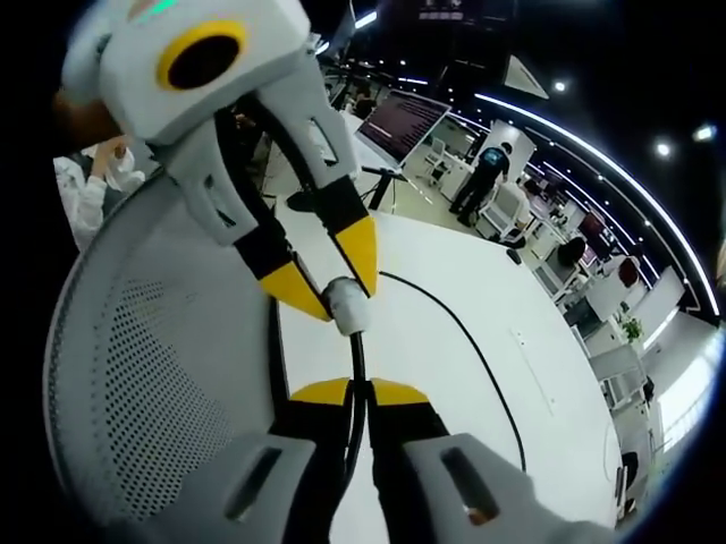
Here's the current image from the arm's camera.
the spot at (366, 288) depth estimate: 12.9 centimeters
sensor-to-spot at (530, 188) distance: 273.8 centimeters
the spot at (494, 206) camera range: 274.9 centimeters
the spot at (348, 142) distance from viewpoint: 9.5 centimeters
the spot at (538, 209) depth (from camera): 273.9 centimeters
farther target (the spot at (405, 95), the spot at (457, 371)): the spot at (405, 95)
